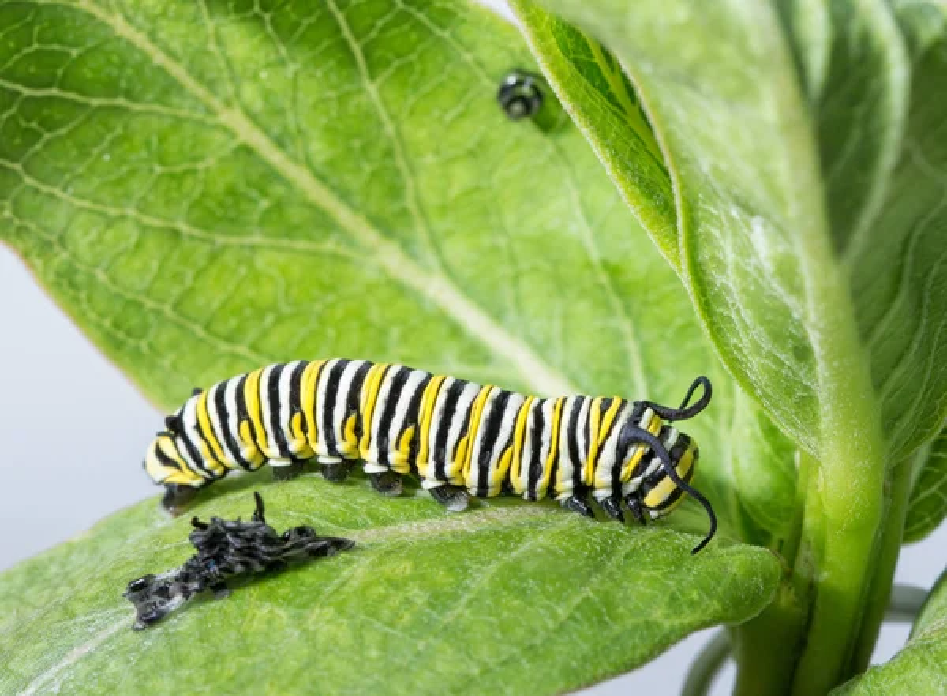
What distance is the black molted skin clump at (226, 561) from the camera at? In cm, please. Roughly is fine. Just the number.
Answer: 13
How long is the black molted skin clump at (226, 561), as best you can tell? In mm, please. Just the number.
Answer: 16
